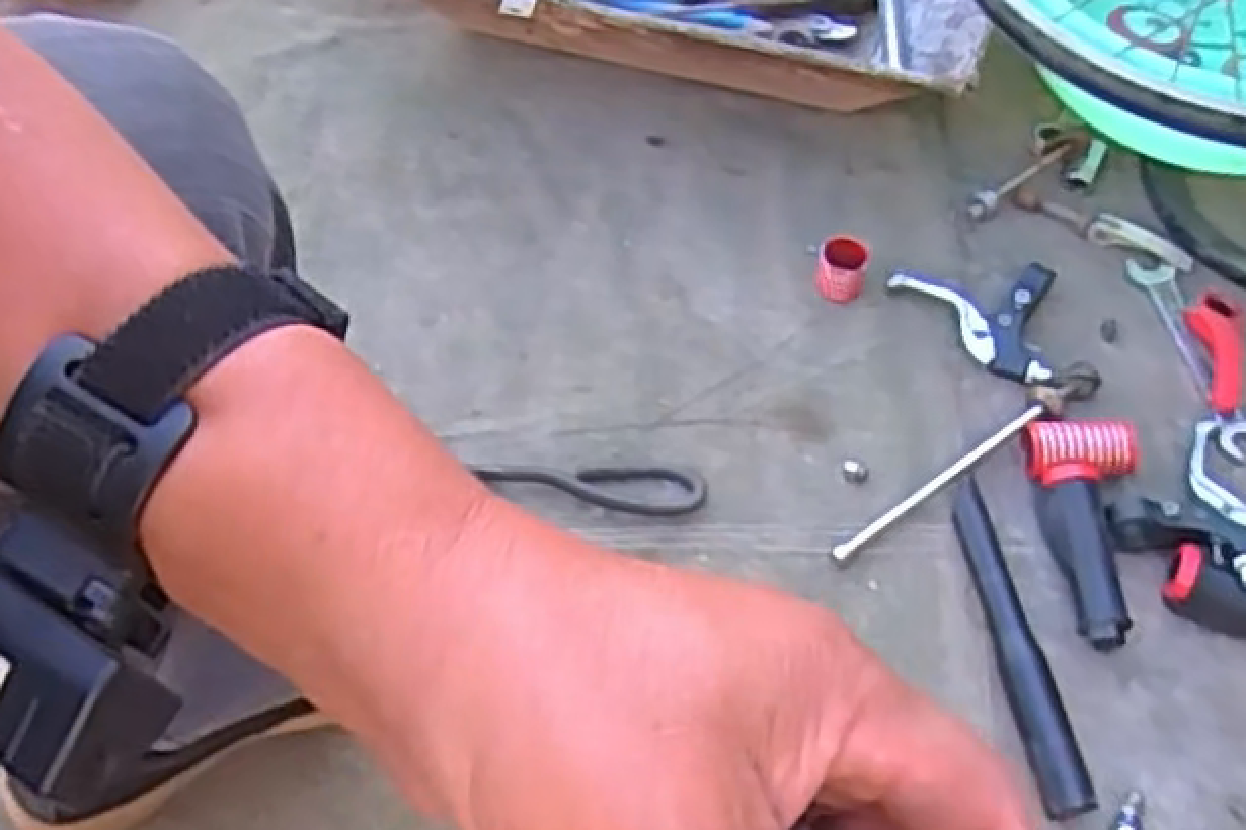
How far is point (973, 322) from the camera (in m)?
0.825
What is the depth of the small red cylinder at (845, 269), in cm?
86.4
